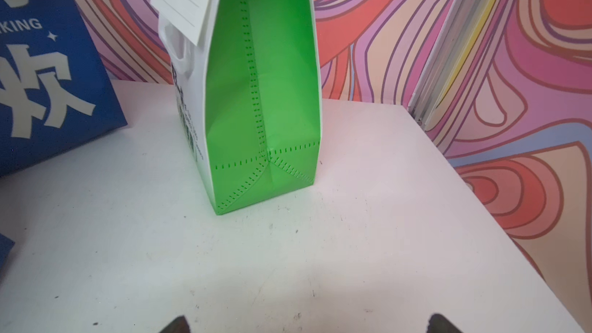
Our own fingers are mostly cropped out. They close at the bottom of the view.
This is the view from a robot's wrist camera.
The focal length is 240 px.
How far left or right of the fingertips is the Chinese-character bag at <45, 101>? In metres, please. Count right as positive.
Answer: -0.255
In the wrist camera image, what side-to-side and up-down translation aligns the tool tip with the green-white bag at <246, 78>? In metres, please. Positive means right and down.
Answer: [-0.050, -0.076]
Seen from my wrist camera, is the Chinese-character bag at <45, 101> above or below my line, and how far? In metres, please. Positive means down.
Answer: -0.055
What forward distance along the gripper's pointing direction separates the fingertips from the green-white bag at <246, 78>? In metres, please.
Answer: 0.136
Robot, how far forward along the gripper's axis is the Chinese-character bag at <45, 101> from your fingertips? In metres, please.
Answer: 0.178
